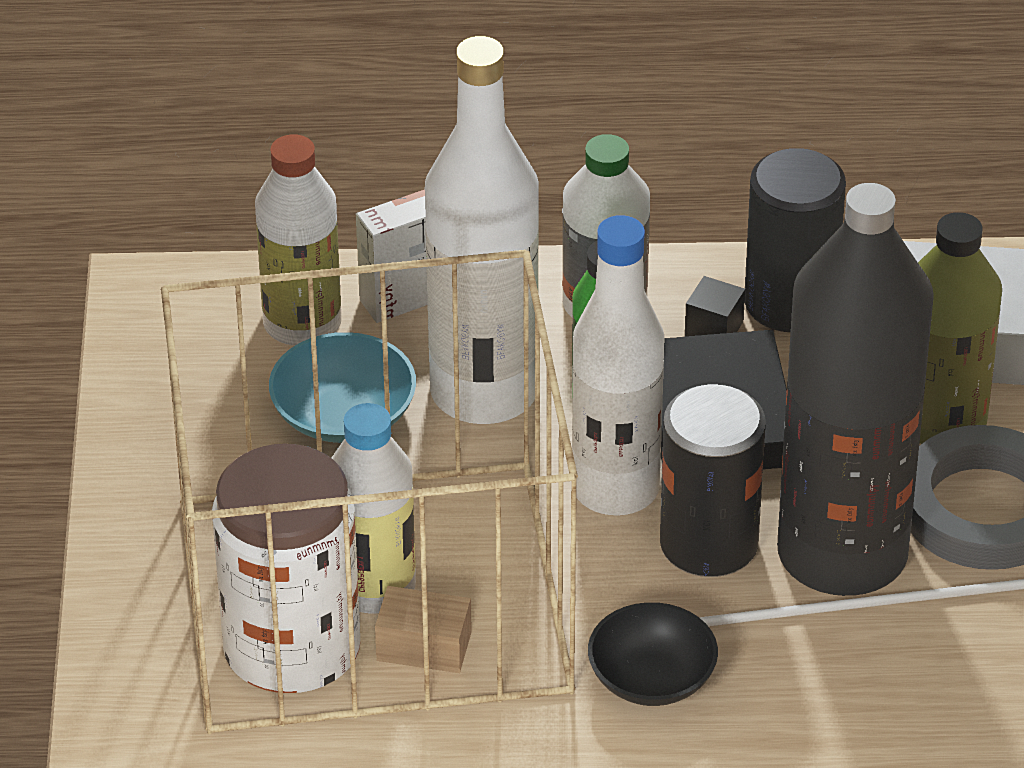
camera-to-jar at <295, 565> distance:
8 ft
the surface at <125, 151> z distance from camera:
13 ft
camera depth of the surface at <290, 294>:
9 ft
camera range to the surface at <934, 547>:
9 ft
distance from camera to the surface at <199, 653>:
8 ft
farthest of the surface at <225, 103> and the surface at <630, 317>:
the surface at <225, 103>
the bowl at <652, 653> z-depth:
8 ft
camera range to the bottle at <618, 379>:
8 ft
